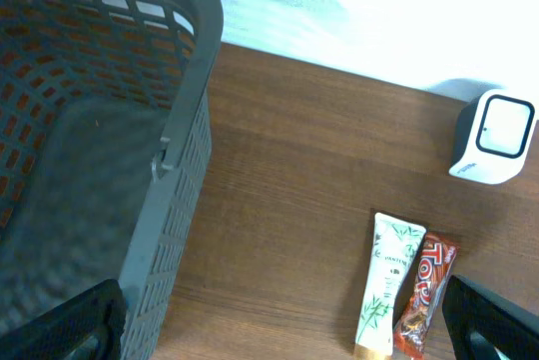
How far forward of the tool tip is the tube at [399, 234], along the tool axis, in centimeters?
about 33.2 cm
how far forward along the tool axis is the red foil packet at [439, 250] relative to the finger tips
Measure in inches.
about 12.2 in
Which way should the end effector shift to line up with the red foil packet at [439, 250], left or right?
right
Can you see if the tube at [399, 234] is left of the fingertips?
no
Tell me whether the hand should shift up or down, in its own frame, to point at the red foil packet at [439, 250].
down
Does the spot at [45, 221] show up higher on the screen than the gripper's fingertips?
yes
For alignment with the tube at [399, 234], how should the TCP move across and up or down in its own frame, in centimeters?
right 16.9 cm, down 21.4 cm
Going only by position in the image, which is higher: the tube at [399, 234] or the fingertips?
the tube at [399, 234]
